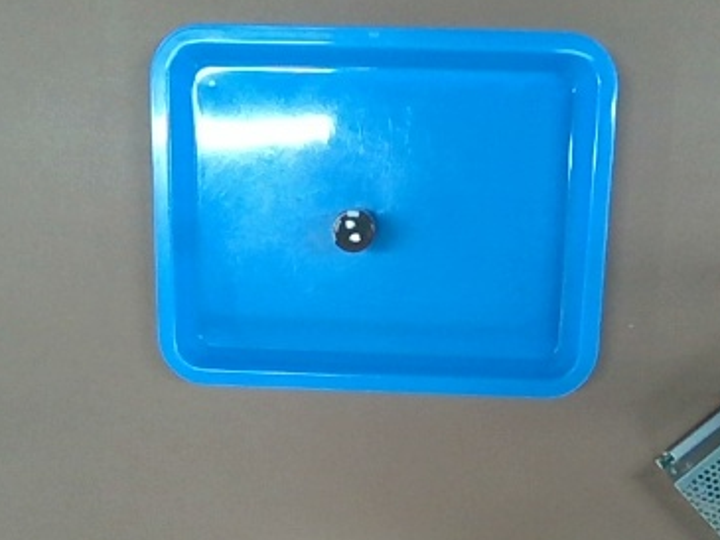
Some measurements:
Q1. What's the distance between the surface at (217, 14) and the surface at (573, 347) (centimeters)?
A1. approx. 36.3 centimeters

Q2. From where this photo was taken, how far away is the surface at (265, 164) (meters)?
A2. approx. 0.597 meters

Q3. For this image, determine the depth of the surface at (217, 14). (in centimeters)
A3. approx. 58.9 centimeters

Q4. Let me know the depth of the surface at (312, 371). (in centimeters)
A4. approx. 58.4 centimeters

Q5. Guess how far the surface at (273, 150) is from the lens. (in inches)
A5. approx. 23.4 inches

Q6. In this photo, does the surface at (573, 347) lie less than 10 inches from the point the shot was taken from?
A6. no

